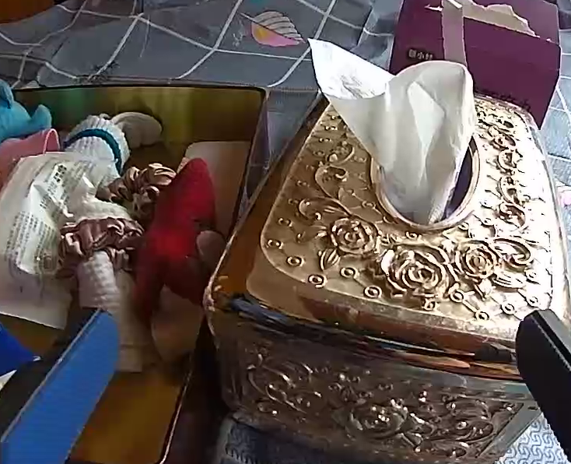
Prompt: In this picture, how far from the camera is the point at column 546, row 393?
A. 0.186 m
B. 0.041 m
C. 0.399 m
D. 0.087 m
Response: D

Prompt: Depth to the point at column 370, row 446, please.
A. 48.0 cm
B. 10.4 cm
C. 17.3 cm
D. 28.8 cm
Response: C

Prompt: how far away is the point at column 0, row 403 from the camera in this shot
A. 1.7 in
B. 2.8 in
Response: B

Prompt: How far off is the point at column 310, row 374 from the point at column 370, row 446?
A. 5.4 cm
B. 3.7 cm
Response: A

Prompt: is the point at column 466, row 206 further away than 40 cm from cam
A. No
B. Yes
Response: A

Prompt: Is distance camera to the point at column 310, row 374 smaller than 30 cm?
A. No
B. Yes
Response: B

